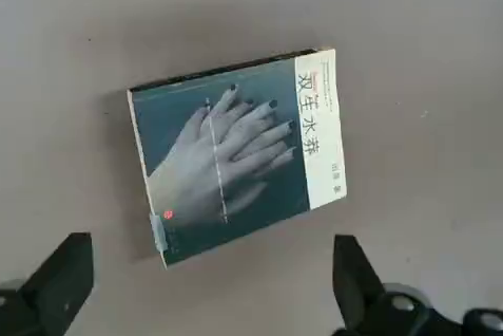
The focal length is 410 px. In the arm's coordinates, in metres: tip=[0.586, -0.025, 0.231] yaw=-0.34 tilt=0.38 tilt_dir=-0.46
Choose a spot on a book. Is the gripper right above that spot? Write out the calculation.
Book: at (240, 144)
Going straight down, the gripper lands at: (143, 131)
Error right in the image: about 0.091 m
Error up in the image: about -0.024 m
Image right, in the arm's axes = (cos(yaw), sin(yaw)) = (cos(-0.34), sin(-0.34)) = (0.943, -0.333)
Image up, in the arm's axes = (-sin(yaw), cos(yaw)) = (0.333, 0.943)
Move = error right * image right + error up * image up = 0.091 * (0.943, -0.333) + (-0.024) * (0.333, 0.943) = (0.078, -0.053) m
New position = tip + move = (0.586, -0.025) + (0.078, -0.053) = (0.664, -0.078) m
Length of the move = sqrt(0.078^2 + (-0.053)^2) = 0.094 m
Lined up (within 0.02 m)? 0.094 >= 0.02, so no
